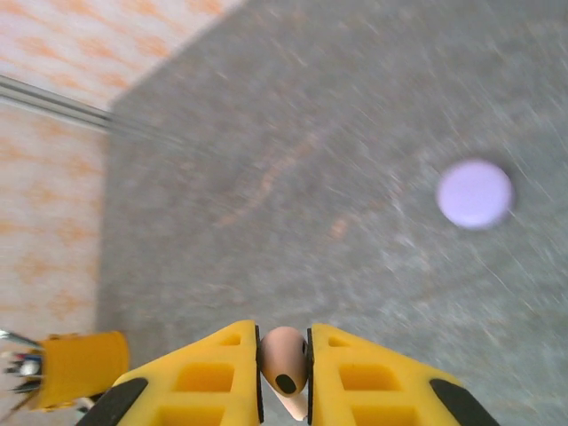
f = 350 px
what is distance of the spot at pixel (272,161) to the camera
(a) 40.6 centimetres
(b) 18.6 centimetres
(c) 88.7 centimetres
-> a
What distance separates the spot at pixel (16,348) from the camera?
(a) 61.4 centimetres
(b) 109.0 centimetres
(c) 343.5 centimetres
(d) 193.5 centimetres
-> a
State how much farther from the camera the yellow cup at (80,366) is than the spot at pixel (221,344).
(a) 168.7 centimetres
(b) 42.2 centimetres
(c) 337.4 centimetres
(d) 84.3 centimetres
-> b
Report the depth value at the spot at pixel (85,276).
(a) 72.0 centimetres
(b) 328.8 centimetres
(c) 33.7 centimetres
(d) 153.9 centimetres
-> a
Please tell me the depth of the spot at pixel (141,314) as seen from the camera.
(a) 81.4 centimetres
(b) 54.5 centimetres
(c) 121.6 centimetres
-> b
